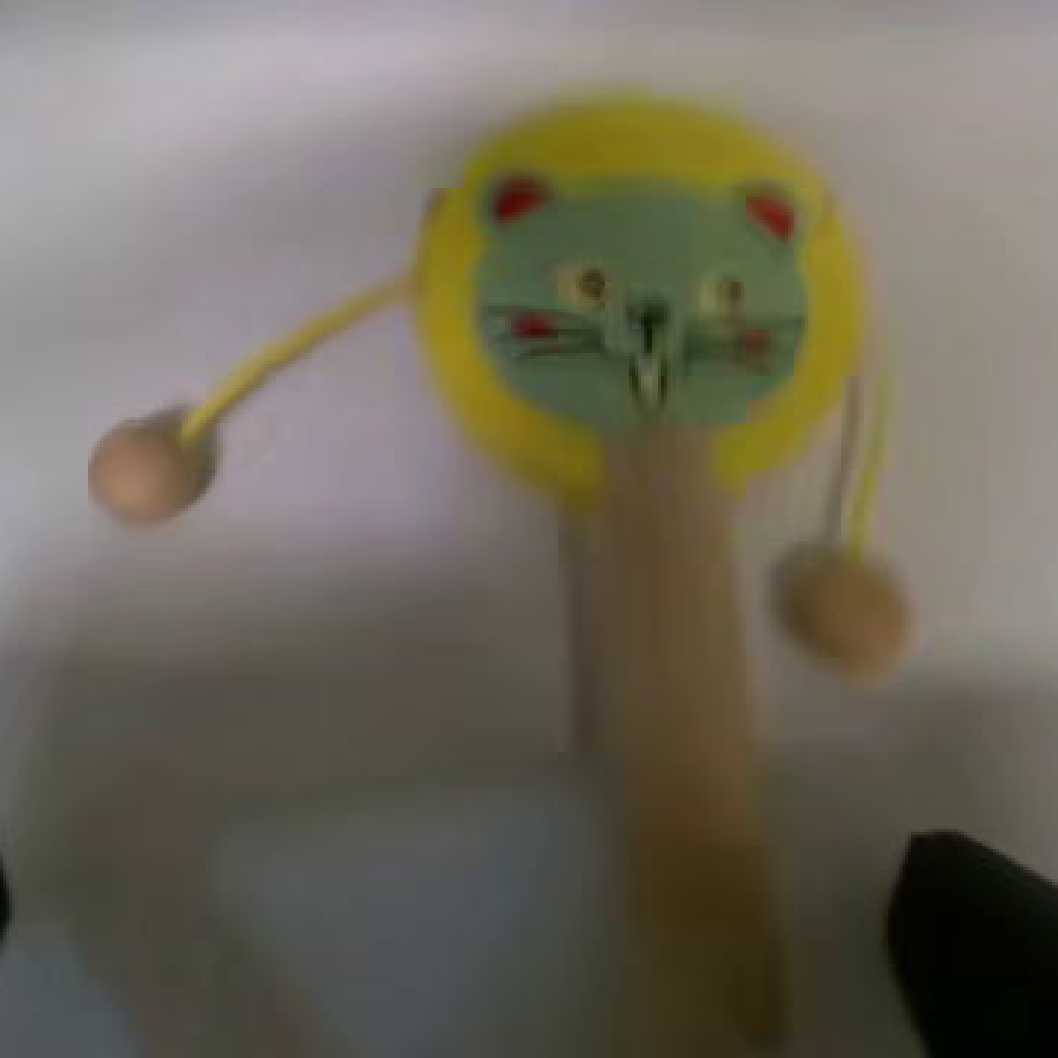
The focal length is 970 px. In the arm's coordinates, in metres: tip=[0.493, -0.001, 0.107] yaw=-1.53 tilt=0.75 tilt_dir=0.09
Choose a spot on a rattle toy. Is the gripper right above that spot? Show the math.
Rattle toy: pixel (645, 295)
Where the gripper would land: (465, 829)
Error right in the picture ≈ 0.021 m
Error up in the picture ≈ 0.062 m
Picture right, in the arm's axes = (cos(yaw), sin(yaw)) = (cos(-1.53), sin(-1.53)) = (0.041, -0.999)
Picture up, in the arm's axes = (-sin(yaw), cos(yaw)) = (0.999, 0.041)
Move = error right * picture right + error up * picture up = 0.021 * (0.041, -0.999) + 0.062 * (0.999, 0.041) = (0.063, -0.018) m
Target = tip + move = (0.493, -0.001) + (0.063, -0.018) = (0.556, -0.019) m
Distance to move = sqrt(0.063^2 + (-0.018)^2) = 0.066 m
Lined up (within 0.02 m)? 0.066 >= 0.02, so no
